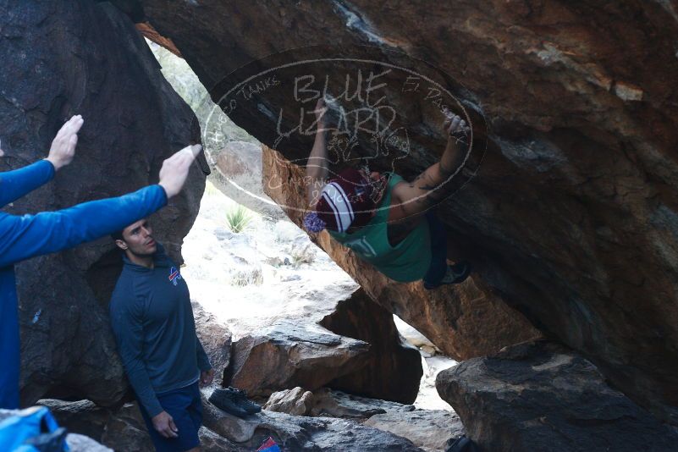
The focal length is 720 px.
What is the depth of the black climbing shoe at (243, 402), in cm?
509.0
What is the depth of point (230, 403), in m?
4.94
